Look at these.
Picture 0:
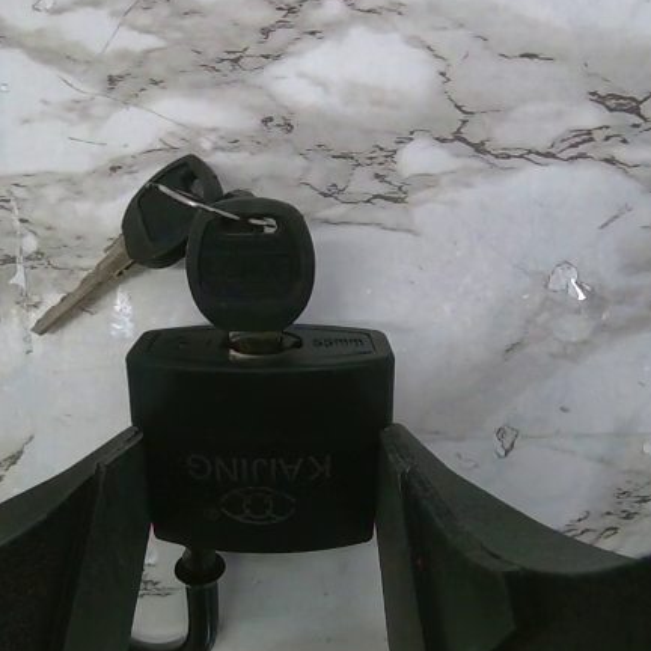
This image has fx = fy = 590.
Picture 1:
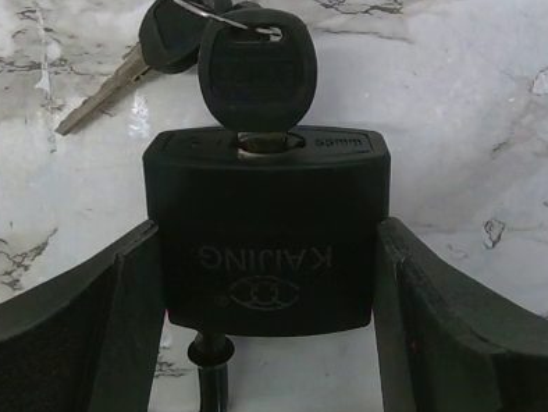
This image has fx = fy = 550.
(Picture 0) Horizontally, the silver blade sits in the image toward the left.
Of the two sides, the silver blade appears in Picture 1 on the left.
